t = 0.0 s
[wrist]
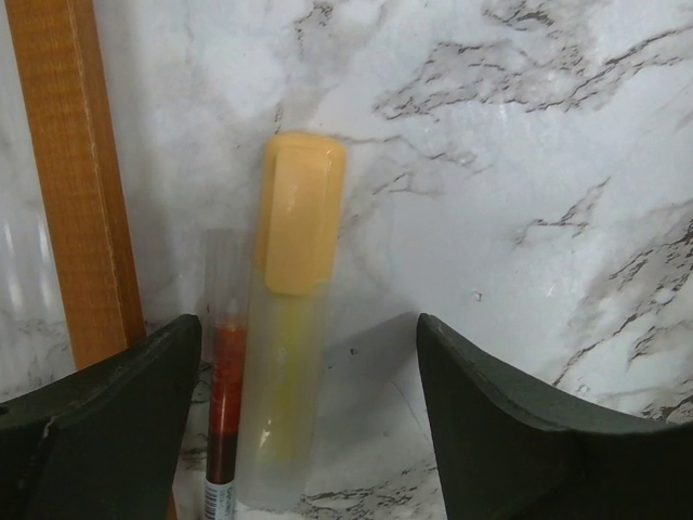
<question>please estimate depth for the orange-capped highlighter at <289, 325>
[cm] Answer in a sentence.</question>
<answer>It's about 14cm away.</answer>
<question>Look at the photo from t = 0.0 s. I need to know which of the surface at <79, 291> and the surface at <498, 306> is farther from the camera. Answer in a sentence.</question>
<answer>That would be the surface at <498, 306>.</answer>
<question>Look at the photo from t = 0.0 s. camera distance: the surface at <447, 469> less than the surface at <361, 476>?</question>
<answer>Yes.</answer>
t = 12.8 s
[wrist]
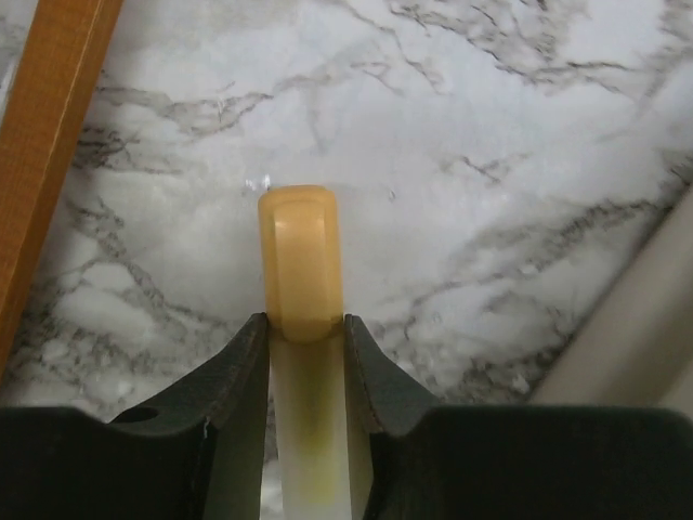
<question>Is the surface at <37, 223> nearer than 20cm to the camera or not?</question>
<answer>Yes.</answer>
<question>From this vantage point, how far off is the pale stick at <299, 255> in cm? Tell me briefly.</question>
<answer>Depth: 13cm.</answer>
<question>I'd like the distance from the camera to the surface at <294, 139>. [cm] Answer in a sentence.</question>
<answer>I'd estimate 17cm.</answer>
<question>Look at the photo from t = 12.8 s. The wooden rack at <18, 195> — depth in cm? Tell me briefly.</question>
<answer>14cm, roughly.</answer>
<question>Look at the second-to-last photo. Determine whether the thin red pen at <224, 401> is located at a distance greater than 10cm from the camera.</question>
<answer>Yes.</answer>
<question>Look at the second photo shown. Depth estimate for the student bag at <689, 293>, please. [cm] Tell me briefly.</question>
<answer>16cm, roughly.</answer>
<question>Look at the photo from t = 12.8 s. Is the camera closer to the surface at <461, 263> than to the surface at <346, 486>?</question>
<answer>No.</answer>
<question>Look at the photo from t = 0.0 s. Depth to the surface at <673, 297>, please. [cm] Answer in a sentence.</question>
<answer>Its depth is about 15cm.</answer>
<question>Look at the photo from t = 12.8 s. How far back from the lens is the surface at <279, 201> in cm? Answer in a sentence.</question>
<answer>The camera is 13cm from the surface at <279, 201>.</answer>
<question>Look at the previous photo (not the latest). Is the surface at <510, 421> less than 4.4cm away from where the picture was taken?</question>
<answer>No.</answer>
